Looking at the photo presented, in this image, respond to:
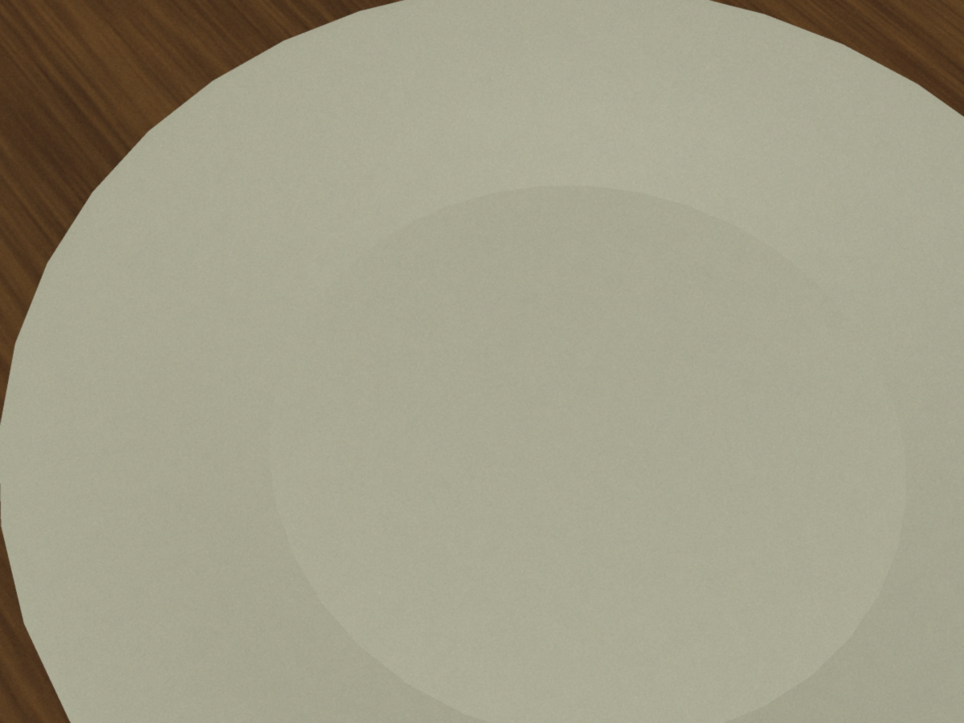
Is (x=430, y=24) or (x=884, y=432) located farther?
(x=430, y=24)

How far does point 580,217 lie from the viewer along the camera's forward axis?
1.060ft

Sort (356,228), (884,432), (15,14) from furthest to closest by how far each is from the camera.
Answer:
(15,14)
(356,228)
(884,432)

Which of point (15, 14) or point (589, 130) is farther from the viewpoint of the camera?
point (15, 14)

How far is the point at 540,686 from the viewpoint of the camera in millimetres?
260

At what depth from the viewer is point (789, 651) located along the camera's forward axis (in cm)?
26.6

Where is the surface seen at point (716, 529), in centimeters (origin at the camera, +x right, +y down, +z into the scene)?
(4.8, 3.5, 28.0)

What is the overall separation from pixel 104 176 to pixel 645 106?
0.436ft

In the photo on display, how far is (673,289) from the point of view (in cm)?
31.3

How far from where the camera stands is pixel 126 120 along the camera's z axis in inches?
13.37

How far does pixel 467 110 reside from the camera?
1.085 ft

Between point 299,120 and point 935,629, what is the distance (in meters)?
0.179

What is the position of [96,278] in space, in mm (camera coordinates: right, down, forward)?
(-82, -18, 289)

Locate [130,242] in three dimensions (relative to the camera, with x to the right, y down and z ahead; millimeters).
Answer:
(-76, -26, 295)

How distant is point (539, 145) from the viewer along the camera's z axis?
331mm

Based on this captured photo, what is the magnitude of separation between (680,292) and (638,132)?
0.148ft

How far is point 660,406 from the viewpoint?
29.5 cm

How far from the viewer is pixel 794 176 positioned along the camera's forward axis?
325mm

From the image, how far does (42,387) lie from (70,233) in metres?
0.038

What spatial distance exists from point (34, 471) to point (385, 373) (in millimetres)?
76

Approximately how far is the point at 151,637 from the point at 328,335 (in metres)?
0.081

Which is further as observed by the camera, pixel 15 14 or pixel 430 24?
pixel 15 14

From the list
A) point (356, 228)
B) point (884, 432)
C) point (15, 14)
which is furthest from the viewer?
point (15, 14)
